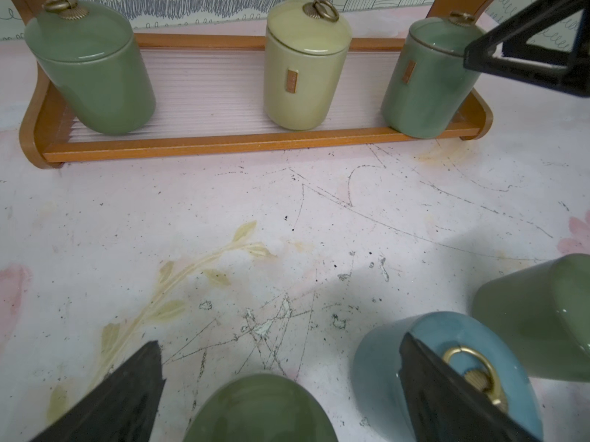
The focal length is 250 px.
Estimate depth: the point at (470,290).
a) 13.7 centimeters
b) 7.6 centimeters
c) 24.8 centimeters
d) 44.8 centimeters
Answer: c)
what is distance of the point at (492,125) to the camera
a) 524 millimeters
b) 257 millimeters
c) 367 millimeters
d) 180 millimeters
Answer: c)
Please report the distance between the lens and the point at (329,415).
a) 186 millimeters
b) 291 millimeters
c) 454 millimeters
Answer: a)
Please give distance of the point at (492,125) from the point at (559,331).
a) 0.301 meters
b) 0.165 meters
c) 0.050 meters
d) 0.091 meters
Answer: a)
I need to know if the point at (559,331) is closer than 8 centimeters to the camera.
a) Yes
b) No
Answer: b)
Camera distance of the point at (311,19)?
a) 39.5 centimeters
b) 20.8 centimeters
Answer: b)
